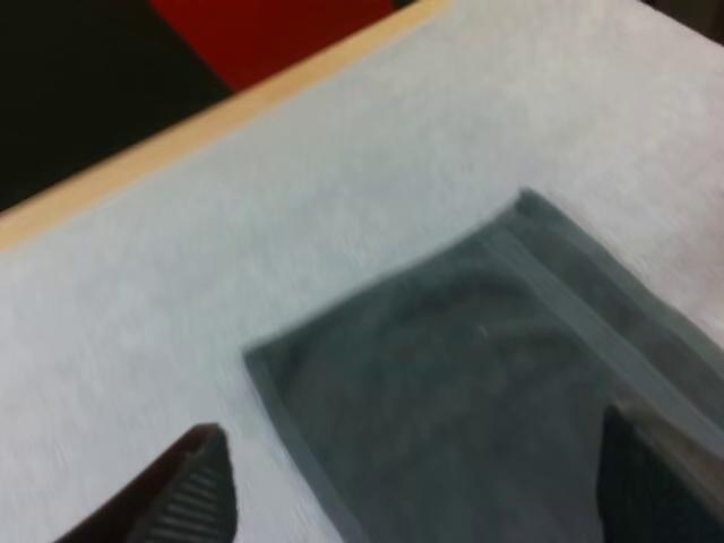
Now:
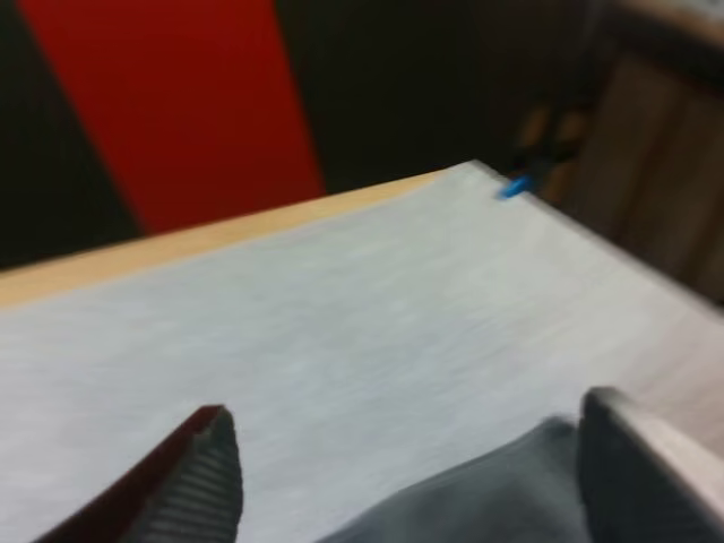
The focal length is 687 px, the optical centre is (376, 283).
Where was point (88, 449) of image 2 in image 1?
[183, 337]
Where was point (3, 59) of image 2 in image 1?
out of view
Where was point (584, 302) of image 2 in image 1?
[619, 128]
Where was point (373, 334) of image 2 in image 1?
[407, 199]
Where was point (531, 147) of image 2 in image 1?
out of view
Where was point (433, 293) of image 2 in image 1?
[465, 144]
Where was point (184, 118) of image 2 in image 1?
out of view
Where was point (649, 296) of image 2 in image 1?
[693, 108]
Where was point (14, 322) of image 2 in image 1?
[108, 234]
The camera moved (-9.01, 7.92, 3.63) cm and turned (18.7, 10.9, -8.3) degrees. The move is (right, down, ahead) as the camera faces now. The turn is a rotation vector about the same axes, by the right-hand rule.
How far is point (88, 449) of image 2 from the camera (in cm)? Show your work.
Match in image 1: (183, 337)
Lens distortion: small
Without the rotation = (183, 337) rotated by (-18.7, -10.9, 8.3) degrees = (-16, 547)
Disparity in x = -16 - 88 = -104 px
Pixels from centre = -16 - 376 = -392 px
Depth = (focal length * move right - pixels from centre * move ahead) / disparity = (687 * (-9.01) - (-392) * 3.63) / (-104) = (-6189.87 - (-1422.96)) / (-104) = -4766.91 / (-104) = 45.8 cm
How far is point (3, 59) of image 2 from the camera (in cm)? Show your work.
Match in image 1: out of view, so can't triangulate
Depth by eye: about 78.2 cm
